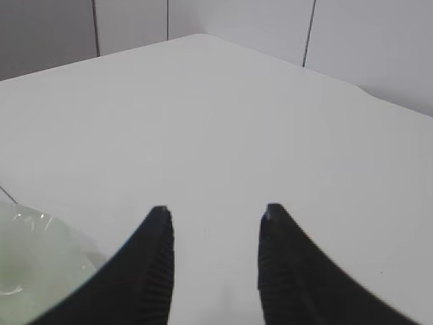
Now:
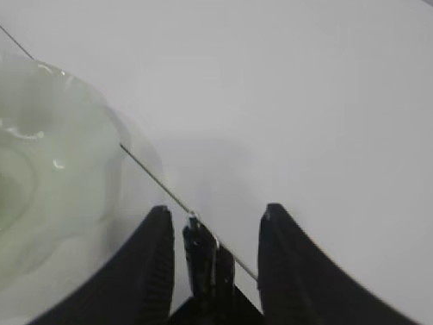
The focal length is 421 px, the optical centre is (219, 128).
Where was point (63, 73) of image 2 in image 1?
[42, 216]
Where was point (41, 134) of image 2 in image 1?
[20, 287]
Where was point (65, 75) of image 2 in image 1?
[44, 217]
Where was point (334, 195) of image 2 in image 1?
out of view
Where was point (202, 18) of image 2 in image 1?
[201, 151]
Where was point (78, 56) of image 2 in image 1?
[72, 202]
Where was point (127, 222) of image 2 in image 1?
out of view
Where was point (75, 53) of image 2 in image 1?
[68, 200]
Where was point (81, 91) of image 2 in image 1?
[61, 232]
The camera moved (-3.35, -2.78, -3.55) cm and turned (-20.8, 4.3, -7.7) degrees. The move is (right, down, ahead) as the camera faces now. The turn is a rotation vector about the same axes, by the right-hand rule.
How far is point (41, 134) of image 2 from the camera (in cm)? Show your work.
In image 1: (20, 287)
Lens distortion: small
Without the rotation = (20, 287) rotated by (20.8, -4.3, 7.7) degrees = (-17, 101)
Shift in x = -17 - 41 = -58 px
Pixels from centre = -17 - 219 = -236 px
Depth = (focal length × move right - pixels from centre × move ahead) / shift = (421 × (-3.35) - (-236) × (-3.55)) / (-58) = (-1410.35 - 837.8) / (-58) = -2248.15 / (-58) = 38.8 cm
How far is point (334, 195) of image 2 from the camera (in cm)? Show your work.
In image 1: out of view, so can't triangulate
Estimated depth ≈ 42.3 cm
